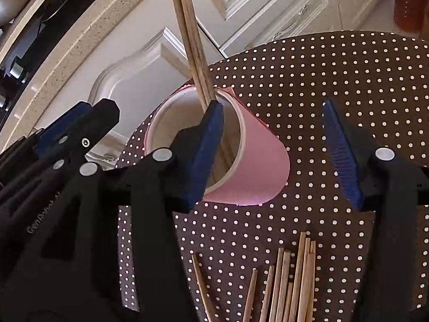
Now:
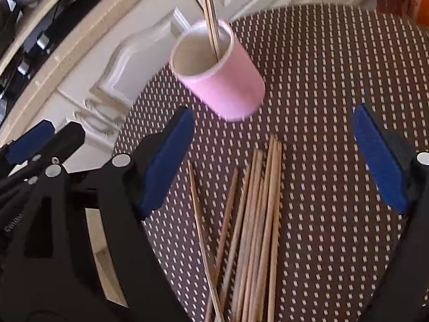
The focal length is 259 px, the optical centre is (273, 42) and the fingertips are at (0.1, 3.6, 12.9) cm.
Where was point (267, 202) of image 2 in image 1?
[298, 309]
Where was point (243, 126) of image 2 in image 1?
[261, 215]
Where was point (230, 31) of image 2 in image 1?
[231, 99]
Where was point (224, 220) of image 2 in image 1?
[244, 319]
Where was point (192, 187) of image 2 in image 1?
[200, 281]
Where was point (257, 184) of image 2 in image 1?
[284, 288]
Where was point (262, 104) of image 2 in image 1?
[287, 186]
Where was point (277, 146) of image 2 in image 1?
[310, 247]
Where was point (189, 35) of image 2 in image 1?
[175, 102]
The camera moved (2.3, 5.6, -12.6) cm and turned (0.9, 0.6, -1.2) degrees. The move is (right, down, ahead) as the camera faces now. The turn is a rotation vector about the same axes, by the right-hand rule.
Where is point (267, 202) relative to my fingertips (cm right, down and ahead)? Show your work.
Match in image 1: (298, 309)
Lens distortion: too large to triangulate
Estimated depth ≈ 26.1 cm
Right of the camera ≈ -0.7 cm
Down from the camera ≈ 18.7 cm
From the fingertips = (right, down, depth) − fingertips = (-0.7, 18.7, 26.1) − (0.1, 3.6, 12.9) = (-0.8, 15.1, 13.2) cm
Would closing now pinch that exact spot? no
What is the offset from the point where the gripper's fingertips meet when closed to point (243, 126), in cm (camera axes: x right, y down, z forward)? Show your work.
Match in image 1: (261, 215)
Lens distortion: too large to triangulate
Estimated depth ≈ 33.6 cm
Right of the camera ≈ -4.1 cm
Down from the camera ≈ 11.4 cm
From the fingertips = (right, down, depth) − fingertips = (-4.1, 11.4, 33.6) − (0.1, 3.6, 12.9) = (-4.2, 7.8, 20.7) cm
Would closing now pinch that exact spot? no
